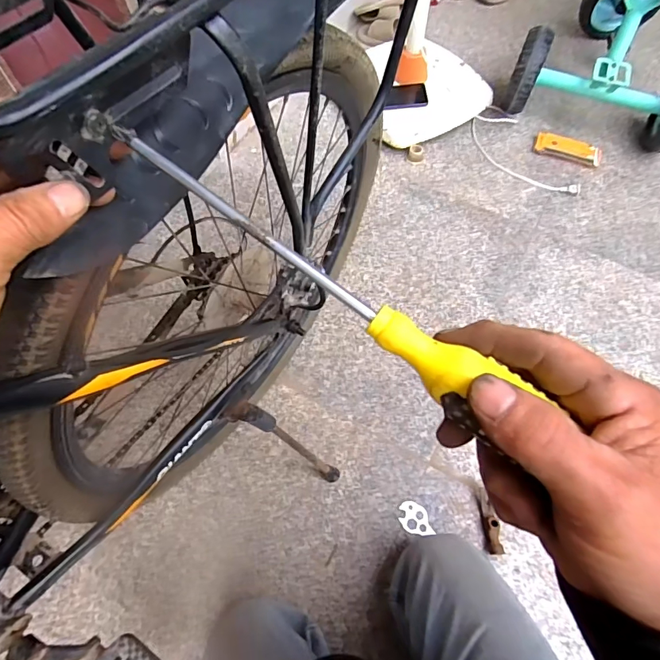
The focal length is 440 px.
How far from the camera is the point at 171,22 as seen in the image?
17.4 centimetres

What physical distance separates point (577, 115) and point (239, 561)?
4.393ft

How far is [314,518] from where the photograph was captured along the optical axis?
0.73m

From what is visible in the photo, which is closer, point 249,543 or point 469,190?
point 249,543

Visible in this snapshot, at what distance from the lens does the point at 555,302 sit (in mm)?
932

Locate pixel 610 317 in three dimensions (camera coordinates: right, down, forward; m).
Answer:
(0.590, -0.026, 0.915)

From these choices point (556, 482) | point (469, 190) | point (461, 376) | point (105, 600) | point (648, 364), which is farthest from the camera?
point (469, 190)

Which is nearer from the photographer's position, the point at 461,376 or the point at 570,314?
the point at 461,376

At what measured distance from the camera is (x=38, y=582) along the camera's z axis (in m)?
0.45

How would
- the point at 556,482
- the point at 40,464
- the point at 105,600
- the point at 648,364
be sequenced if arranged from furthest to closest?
the point at 648,364 → the point at 105,600 → the point at 40,464 → the point at 556,482

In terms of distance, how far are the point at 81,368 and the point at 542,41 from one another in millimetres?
1174

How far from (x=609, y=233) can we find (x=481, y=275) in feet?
1.10

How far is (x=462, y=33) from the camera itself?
1.33m

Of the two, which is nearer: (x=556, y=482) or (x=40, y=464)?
(x=556, y=482)

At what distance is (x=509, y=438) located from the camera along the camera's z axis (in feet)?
0.51

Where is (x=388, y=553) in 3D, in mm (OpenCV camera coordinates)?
(96, 364, 709)

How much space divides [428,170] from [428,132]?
88mm

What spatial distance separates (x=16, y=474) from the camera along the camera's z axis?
337 mm

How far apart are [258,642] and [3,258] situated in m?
0.57

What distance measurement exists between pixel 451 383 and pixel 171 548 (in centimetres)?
70.2

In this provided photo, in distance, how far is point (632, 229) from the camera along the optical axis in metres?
1.01

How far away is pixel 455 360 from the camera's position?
177mm

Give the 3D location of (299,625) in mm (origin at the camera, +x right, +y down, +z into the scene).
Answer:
(-43, 411, 604)
